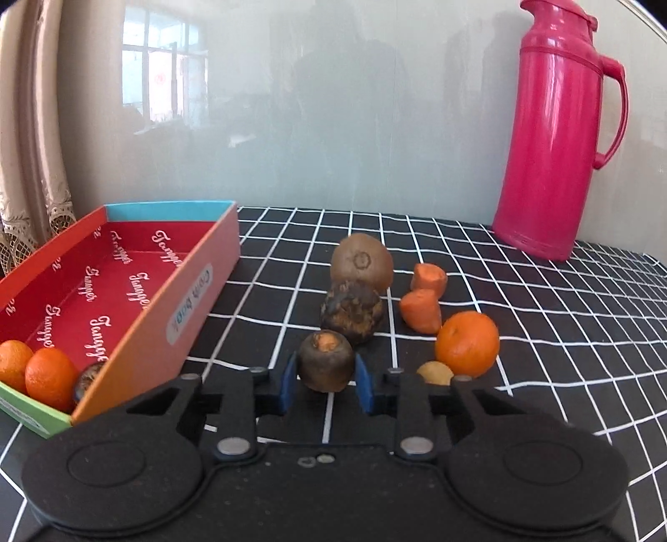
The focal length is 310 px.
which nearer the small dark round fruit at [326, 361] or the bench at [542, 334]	the small dark round fruit
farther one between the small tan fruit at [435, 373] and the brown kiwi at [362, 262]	the brown kiwi
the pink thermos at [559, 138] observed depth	28 centimetres
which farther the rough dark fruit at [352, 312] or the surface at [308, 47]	the surface at [308, 47]
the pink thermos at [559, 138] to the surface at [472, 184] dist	17 centimetres
